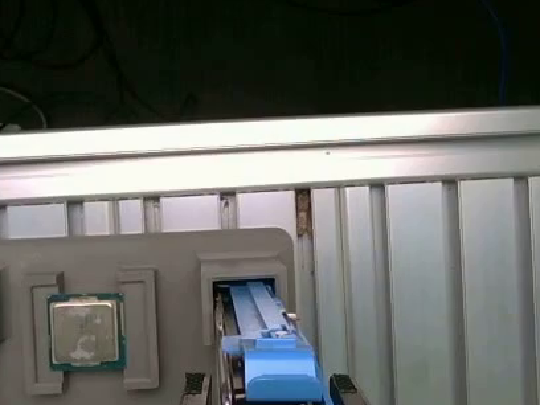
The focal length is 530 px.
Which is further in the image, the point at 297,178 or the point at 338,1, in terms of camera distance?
the point at 338,1

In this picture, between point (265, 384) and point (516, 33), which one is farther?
point (516, 33)

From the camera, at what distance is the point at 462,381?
293mm

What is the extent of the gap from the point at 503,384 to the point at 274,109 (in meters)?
0.887

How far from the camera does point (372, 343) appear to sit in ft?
0.944

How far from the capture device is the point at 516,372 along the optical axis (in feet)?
0.968

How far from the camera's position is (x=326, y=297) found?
28.5cm

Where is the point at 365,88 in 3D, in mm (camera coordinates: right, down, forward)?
(207, -248, 1139)

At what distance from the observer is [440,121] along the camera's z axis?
0.937ft

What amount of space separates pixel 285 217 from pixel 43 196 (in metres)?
0.128

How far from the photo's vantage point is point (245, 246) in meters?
0.270

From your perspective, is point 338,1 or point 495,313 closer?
point 495,313

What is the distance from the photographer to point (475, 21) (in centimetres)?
115.8

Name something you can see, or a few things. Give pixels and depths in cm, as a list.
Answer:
- ribbed desk (482, 265): 29.2 cm
- disk (270, 346): 13.4 cm
- grey holder (164, 265): 26.6 cm
- processor chip (85, 334): 25.1 cm

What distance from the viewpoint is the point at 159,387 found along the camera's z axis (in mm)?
267

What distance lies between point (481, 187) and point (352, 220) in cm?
7.3

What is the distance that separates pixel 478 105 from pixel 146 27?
2.429 feet

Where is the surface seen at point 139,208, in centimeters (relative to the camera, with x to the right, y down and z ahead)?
(-6.9, 0.3, 27.3)
